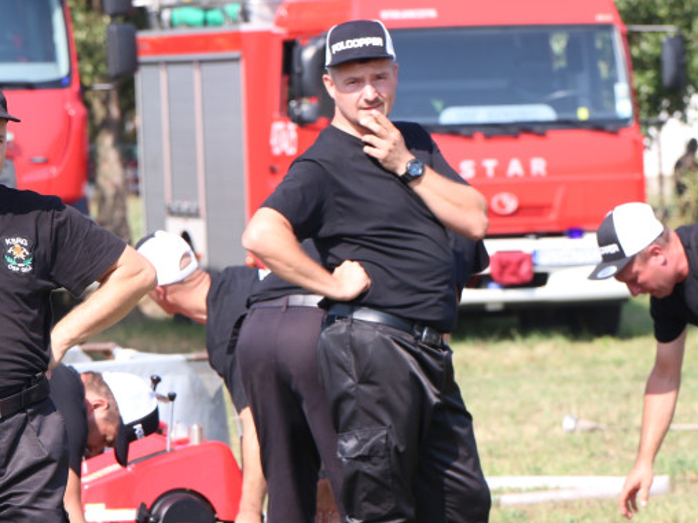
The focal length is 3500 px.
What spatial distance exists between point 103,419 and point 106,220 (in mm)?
32174

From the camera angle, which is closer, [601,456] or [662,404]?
[662,404]

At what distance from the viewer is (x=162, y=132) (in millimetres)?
35454

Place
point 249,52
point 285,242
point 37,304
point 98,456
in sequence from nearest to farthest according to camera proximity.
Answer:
1. point 37,304
2. point 285,242
3. point 98,456
4. point 249,52

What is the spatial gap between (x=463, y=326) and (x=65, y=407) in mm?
21980

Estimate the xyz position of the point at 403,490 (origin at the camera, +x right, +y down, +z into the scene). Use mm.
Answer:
(171, 723, 11025)

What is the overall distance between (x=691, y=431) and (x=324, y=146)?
34.3 ft

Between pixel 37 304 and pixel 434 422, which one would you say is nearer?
pixel 37 304

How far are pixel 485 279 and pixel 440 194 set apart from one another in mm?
17943

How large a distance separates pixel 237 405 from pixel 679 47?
1753 centimetres

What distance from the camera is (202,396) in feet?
51.7

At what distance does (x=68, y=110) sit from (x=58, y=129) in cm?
20

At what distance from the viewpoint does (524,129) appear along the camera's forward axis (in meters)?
28.2

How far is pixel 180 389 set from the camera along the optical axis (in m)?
15.5

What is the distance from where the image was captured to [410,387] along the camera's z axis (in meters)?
10.8

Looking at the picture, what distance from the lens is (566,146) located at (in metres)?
28.4

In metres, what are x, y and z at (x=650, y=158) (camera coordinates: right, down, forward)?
(4.00, -1.37, 46.38)

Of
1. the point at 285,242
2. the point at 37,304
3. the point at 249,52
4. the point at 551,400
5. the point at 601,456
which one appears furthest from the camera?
the point at 249,52

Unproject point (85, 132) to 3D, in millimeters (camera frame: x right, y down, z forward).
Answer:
(-2087, -1024, 27871)

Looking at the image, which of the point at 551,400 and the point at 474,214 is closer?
the point at 474,214

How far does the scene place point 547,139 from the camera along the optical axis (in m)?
28.3

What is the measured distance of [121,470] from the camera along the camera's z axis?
12.9 m

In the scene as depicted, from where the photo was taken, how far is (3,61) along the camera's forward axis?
27.4 m
